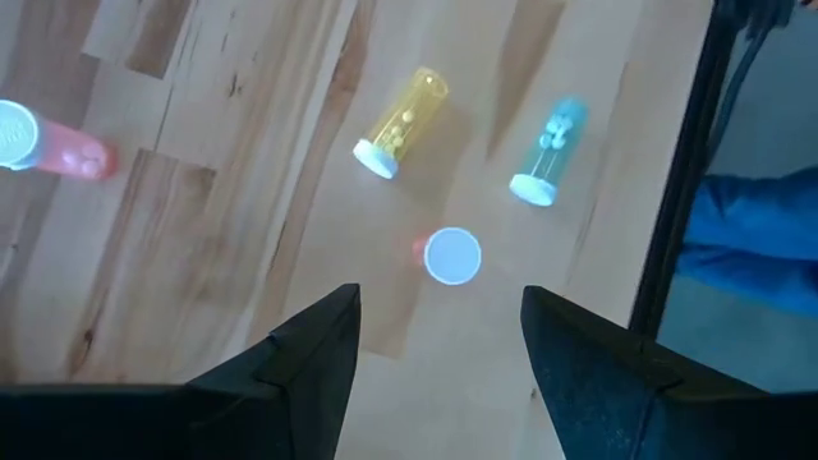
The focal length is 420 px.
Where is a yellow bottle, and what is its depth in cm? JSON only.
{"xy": [381, 148], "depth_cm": 22.6}
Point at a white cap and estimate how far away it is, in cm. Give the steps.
Position in the image: (453, 253)
Opposite edges: (424, 256), (481, 256)
Span in the image = 481 - 424 = 57 px
Real span: about 2.6 cm
Distance = focal length * real span / span in the image = 420 * 2.6 / 57 = 19.2 cm
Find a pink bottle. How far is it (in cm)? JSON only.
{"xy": [44, 146], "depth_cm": 17.7}
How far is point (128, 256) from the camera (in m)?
0.23
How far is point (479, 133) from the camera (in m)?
0.26
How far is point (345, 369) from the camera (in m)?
0.09
